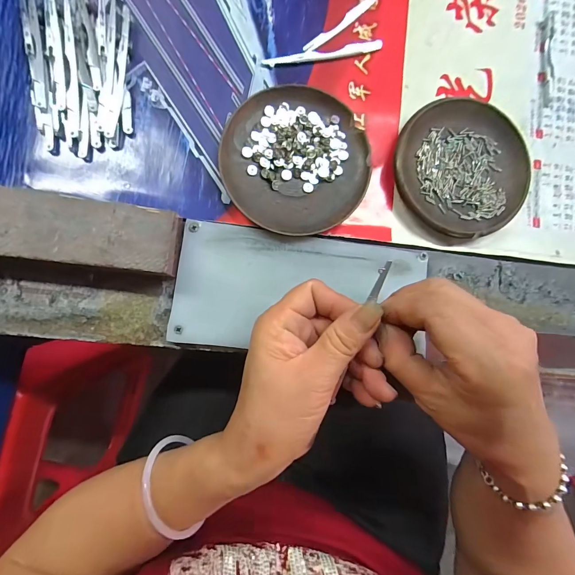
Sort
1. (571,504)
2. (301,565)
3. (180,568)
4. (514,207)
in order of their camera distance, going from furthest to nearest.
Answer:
(571,504) > (514,207) > (301,565) > (180,568)

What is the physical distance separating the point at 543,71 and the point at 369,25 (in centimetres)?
16.7

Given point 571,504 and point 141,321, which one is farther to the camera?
point 571,504

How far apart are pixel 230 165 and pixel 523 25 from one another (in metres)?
0.303

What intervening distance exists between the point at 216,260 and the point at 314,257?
7.6 centimetres

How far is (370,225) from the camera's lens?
0.269 m

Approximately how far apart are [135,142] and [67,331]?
154 mm

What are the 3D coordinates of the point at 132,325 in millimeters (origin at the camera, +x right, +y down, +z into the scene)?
(-119, 29, 248)

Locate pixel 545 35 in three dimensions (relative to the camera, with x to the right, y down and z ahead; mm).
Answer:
(236, -231, 296)

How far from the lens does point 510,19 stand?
0.295 m

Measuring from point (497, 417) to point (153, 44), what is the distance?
34.7 cm

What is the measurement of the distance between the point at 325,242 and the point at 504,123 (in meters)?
0.184

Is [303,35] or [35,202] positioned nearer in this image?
[35,202]

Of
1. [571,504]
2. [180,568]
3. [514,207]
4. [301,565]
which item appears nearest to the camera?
[180,568]

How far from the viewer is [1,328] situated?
23.7 cm

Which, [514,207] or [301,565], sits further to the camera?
[514,207]

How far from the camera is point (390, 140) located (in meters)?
0.273

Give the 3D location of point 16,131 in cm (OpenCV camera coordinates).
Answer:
(-20.6, -11.9, 24.6)

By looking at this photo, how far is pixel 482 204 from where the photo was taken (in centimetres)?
27.2

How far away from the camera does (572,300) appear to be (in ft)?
0.936

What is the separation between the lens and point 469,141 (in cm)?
27.7

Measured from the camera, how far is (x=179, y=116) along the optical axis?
25.9 centimetres

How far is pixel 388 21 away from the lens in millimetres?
281
